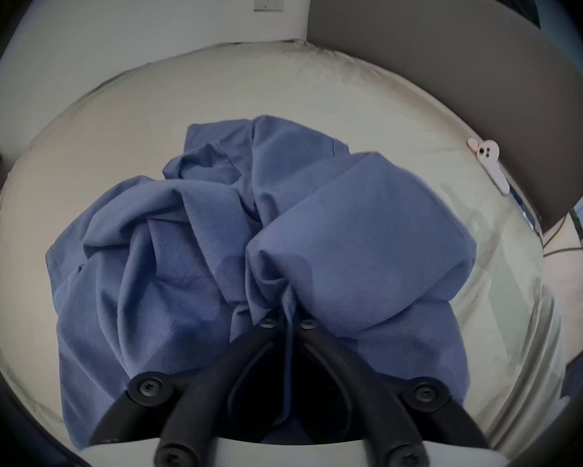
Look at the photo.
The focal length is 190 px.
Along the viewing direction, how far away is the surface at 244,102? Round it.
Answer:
26 centimetres
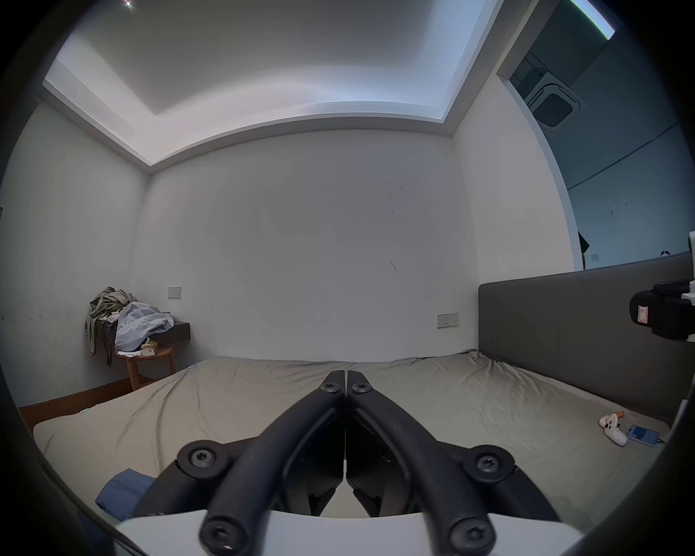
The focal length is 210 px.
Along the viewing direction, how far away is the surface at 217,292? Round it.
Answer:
140 centimetres
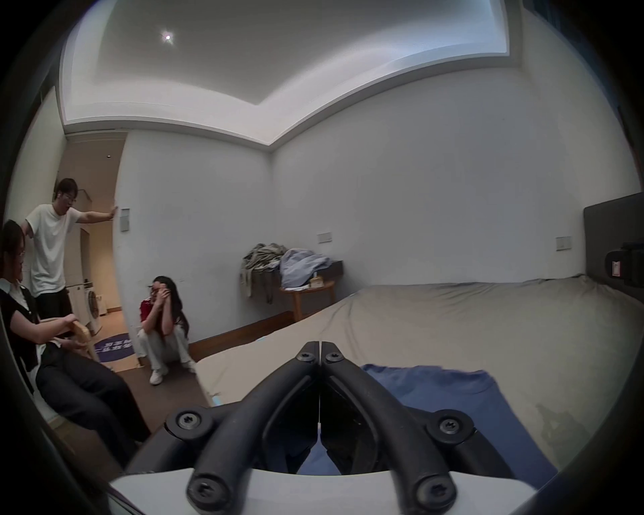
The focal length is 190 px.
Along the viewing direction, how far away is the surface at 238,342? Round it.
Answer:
178 centimetres
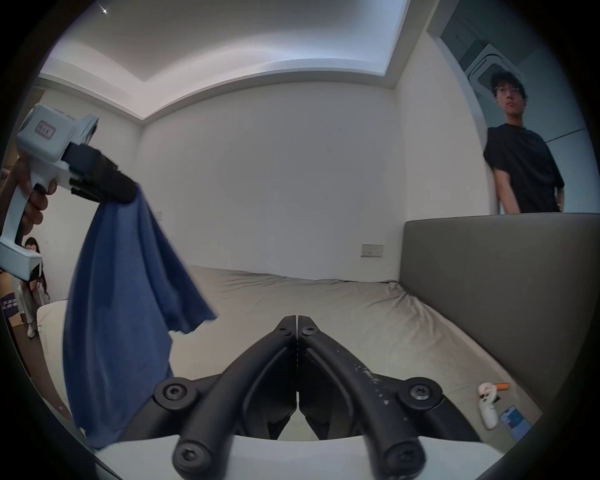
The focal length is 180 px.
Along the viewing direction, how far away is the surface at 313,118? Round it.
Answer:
131 centimetres
